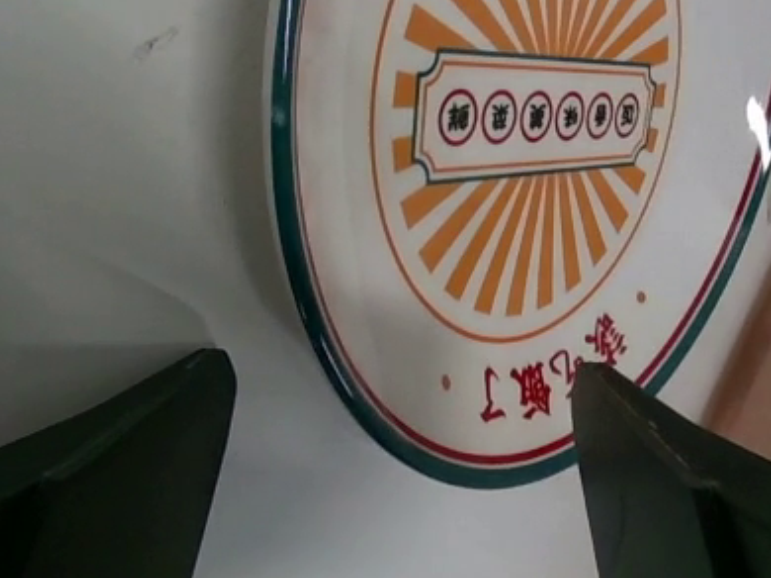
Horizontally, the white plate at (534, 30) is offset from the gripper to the right.
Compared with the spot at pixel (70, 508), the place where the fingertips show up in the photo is higher.
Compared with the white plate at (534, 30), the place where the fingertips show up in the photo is lower.
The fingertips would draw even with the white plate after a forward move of 85 mm.
